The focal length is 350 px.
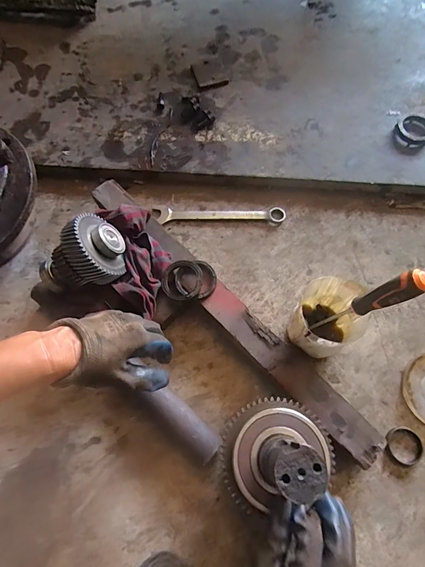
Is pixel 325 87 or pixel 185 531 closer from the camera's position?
pixel 185 531

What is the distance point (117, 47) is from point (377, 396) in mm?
920

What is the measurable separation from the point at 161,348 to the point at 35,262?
15.83 inches

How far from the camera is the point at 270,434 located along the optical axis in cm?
39.1

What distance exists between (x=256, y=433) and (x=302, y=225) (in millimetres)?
396

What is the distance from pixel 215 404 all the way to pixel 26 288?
15.57 inches

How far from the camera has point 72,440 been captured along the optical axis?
529mm

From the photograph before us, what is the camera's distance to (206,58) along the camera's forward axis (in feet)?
2.541

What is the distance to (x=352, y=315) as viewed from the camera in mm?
534

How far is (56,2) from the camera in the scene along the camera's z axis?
2.711ft

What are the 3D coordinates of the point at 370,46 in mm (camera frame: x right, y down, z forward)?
(357, -535, 780)

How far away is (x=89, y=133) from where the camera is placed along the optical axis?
2.360 ft

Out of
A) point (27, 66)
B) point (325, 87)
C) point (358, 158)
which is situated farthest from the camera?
point (27, 66)

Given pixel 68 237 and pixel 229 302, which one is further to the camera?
pixel 229 302

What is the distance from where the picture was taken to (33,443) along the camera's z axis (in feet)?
1.741

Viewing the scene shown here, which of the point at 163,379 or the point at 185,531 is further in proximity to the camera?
the point at 185,531

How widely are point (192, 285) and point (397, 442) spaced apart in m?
0.386

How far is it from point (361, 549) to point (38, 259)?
0.698 metres

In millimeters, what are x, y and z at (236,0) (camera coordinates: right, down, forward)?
(58, -693, 847)

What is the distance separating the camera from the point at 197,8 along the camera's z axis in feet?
2.744

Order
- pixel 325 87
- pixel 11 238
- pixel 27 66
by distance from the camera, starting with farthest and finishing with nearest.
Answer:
pixel 27 66 > pixel 325 87 > pixel 11 238

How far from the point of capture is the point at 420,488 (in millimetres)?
482

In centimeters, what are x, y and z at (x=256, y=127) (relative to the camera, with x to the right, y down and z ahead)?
(9.0, -31.9, 70.5)
